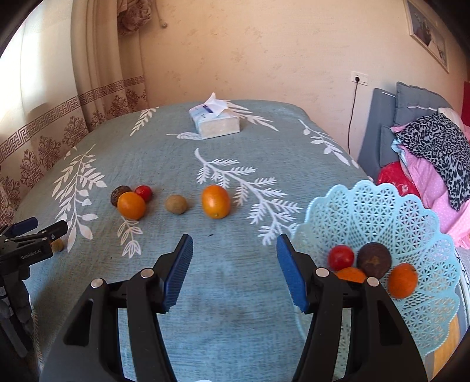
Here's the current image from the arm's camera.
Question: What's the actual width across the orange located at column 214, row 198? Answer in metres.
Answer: I'd say 0.035 metres.

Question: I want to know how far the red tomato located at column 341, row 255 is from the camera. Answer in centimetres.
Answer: The depth is 14.6 centimetres.

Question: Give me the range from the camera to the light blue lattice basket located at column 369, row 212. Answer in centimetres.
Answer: That's 17.7 centimetres.

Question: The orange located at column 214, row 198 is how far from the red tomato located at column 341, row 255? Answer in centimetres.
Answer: Looks like 15.3 centimetres.

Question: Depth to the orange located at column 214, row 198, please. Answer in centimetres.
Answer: 21.0 centimetres from the camera.

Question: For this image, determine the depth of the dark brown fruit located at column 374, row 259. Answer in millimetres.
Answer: Approximately 130 millimetres.

